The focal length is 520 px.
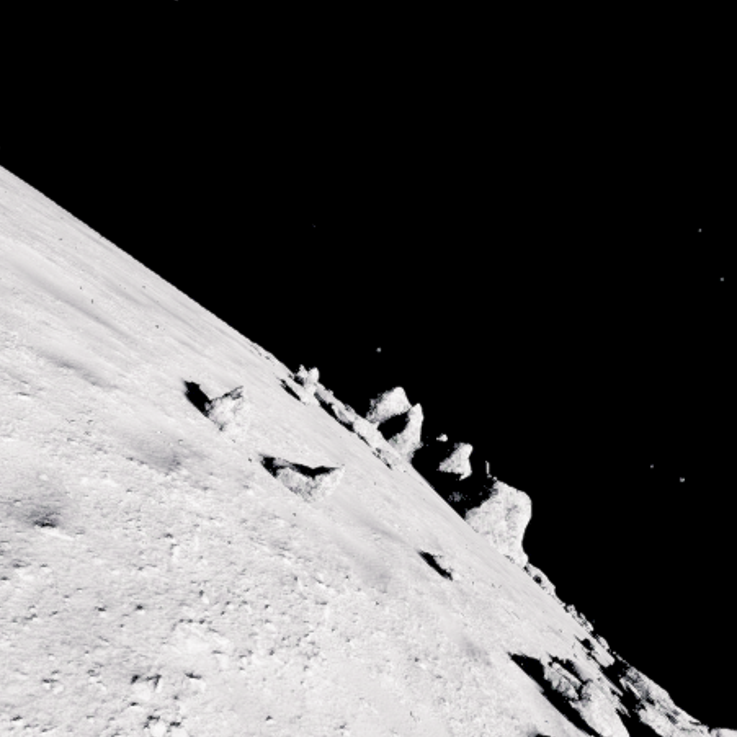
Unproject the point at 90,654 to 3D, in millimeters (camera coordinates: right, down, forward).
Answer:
(-927, 969, 1767)

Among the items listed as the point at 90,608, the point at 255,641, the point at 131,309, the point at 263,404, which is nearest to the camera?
the point at 90,608

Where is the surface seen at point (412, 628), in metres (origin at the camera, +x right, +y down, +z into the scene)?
(0.36, 2.12, 4.07)

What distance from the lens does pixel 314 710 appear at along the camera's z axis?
7.45 feet

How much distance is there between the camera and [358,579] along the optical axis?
4.25 metres

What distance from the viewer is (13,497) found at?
2.27 m

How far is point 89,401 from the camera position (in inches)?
149

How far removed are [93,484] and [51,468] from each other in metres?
0.21

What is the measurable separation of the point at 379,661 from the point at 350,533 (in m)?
2.22

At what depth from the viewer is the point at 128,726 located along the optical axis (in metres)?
1.60

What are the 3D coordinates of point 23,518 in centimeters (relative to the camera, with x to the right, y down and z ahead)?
(-138, 62, 219)

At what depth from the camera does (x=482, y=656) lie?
15.4ft

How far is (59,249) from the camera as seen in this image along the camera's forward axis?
8141 millimetres

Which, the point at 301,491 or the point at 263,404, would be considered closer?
the point at 301,491

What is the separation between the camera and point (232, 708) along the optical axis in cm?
195

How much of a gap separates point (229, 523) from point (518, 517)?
1859 cm

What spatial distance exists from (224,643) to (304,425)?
7496mm

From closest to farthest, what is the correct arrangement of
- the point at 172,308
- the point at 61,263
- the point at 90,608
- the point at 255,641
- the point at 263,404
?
the point at 90,608, the point at 255,641, the point at 61,263, the point at 263,404, the point at 172,308

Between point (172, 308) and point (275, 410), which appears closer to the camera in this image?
point (275, 410)

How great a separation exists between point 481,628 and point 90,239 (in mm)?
10712

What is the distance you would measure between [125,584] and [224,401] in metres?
3.40

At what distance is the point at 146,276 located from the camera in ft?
41.0

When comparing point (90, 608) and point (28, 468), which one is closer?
point (90, 608)
